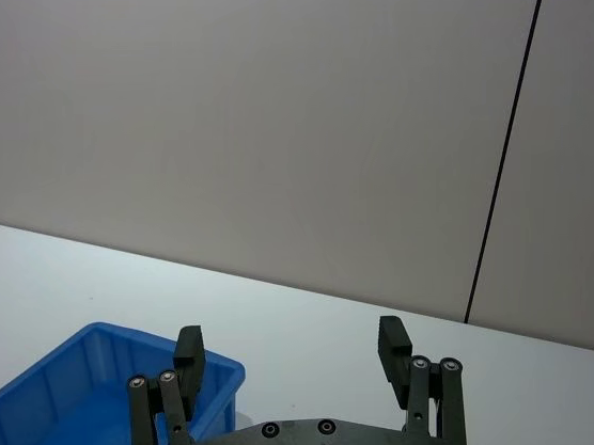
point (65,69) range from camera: 25 inches
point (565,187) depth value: 19 inches
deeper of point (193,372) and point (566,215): point (566,215)
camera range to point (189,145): 25 inches
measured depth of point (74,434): 15 inches
